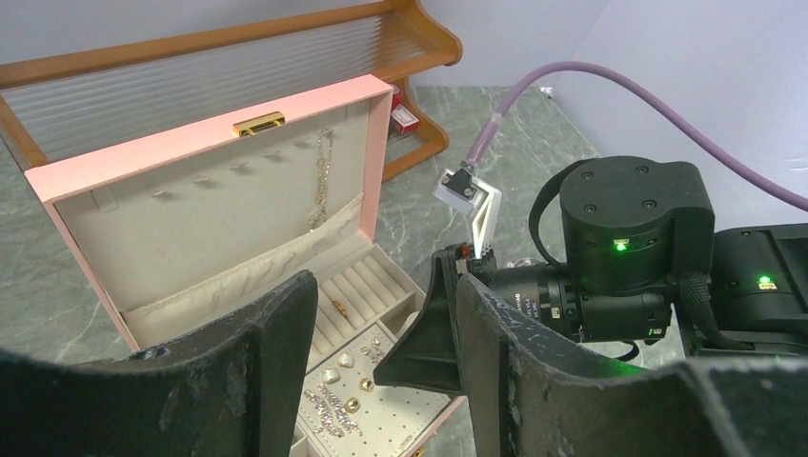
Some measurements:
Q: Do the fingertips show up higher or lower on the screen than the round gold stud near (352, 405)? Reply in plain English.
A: The fingertips are higher in the picture.
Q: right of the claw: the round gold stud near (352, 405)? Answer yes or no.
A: no
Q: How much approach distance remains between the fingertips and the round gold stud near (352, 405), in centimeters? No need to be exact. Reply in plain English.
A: Approximately 2 cm.
